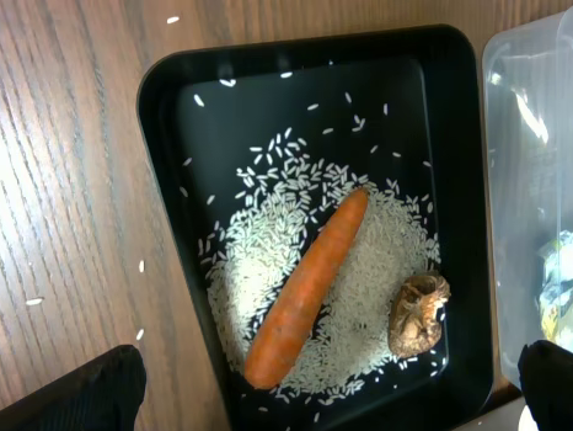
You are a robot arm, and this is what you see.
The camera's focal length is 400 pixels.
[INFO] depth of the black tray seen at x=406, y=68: 25.8 cm
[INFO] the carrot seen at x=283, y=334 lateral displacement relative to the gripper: Left 2.8 cm
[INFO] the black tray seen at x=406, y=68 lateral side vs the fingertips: Right
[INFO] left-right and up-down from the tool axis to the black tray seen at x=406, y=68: Right 4.7 cm, then up 4.8 cm
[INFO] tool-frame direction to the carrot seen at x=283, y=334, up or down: Down
